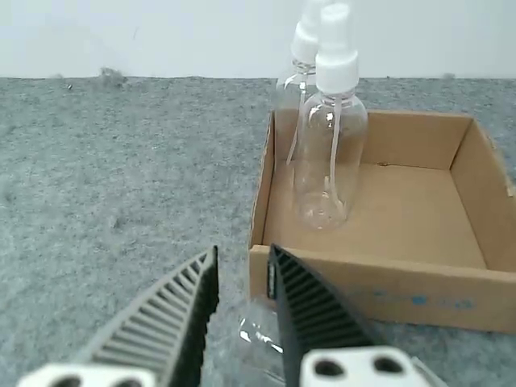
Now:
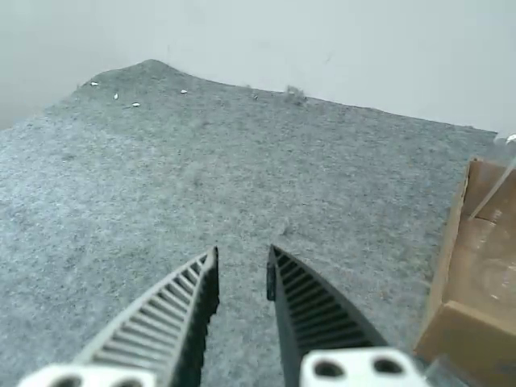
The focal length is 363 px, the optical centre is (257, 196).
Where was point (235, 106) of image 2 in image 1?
[46, 102]
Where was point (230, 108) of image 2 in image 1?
[41, 105]
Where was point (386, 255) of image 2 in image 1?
[220, 217]
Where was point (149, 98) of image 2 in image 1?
out of view
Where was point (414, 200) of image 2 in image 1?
[240, 157]
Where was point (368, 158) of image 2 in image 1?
[195, 127]
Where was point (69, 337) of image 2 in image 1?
out of view
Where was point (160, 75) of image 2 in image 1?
out of view
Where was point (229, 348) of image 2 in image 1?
hidden
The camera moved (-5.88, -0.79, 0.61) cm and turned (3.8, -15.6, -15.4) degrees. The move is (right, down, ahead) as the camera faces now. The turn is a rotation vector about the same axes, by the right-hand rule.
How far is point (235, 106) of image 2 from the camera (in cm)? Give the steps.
Same point in image 1: (46, 102)
Lens distortion: small
Without the rotation = (46, 102) rotated by (-3.8, 15.6, 15.4) degrees = (189, 101)
Parallax in x = 189 - 235 = -46 px
Pixels from centre = 189 - 257 = -68 px
Depth = (focal length * move right - pixels from centre * move ahead) / parallax = (363 * (-5.88) - (-68) * 0.61) / (-46) = (-2134.44 - (-41.48)) / (-46) = -2092.96 / (-46) = 45.5 cm
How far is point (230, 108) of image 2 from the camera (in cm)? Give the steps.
Same point in image 1: (41, 105)
Lens distortion: small
Without the rotation = (41, 105) rotated by (-3.8, 15.6, 15.4) degrees = (184, 103)
Parallax in x = 184 - 230 = -46 px
Pixels from centre = 184 - 257 = -73 px
Depth = (focal length * move right - pixels from centre * move ahead) / parallax = (363 * (-5.88) - (-73) * 0.61) / (-46) = (-2134.44 - (-44.53)) / (-46) = -2089.91 / (-46) = 45.4 cm
